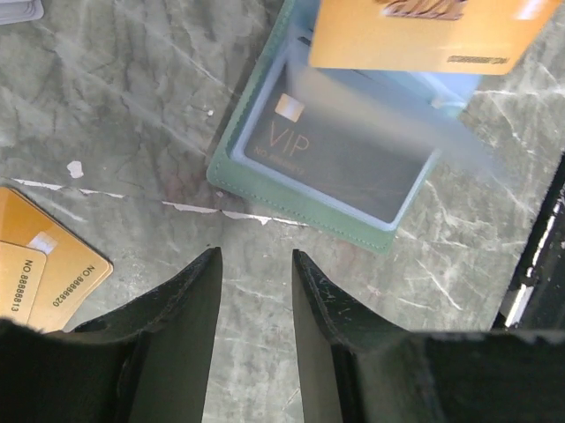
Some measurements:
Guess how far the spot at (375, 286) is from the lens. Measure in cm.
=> Close to 21.6 centimetres.
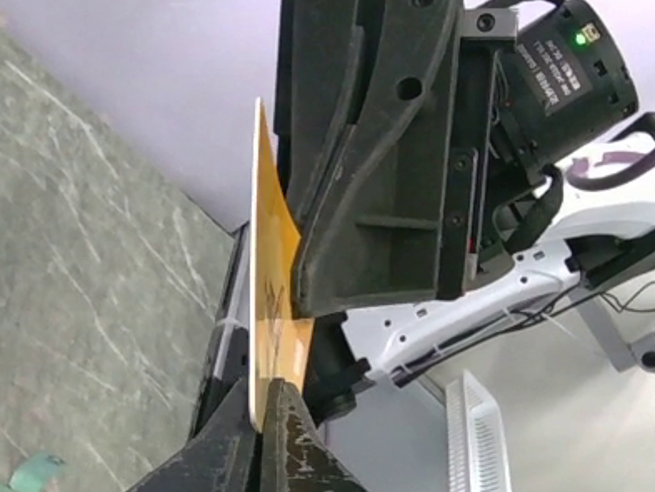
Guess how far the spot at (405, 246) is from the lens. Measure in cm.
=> Close to 23.0 centimetres.
